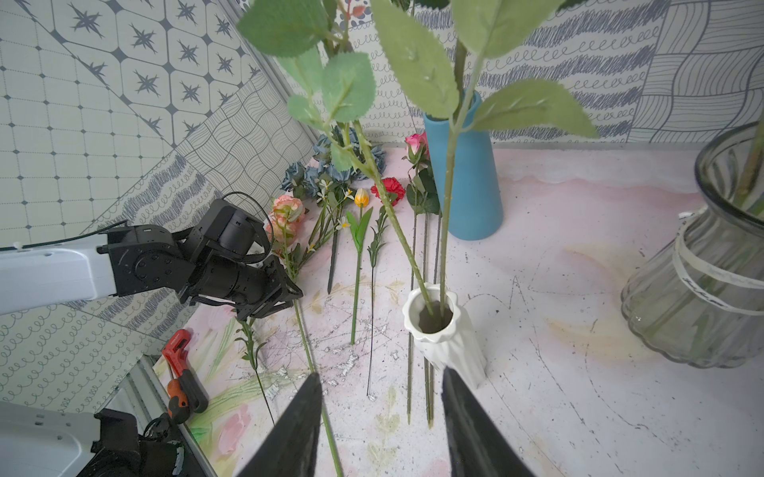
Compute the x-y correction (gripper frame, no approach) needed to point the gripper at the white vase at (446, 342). To line the gripper up with the white vase at (446, 342) in its own frame, it should move 0.057 m to the right and 0.093 m down.
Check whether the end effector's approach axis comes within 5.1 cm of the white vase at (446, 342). No.
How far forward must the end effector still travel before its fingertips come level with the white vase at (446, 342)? Along the tool axis, the white vase at (446, 342) sits beyond the tool tip by 0.104 m.
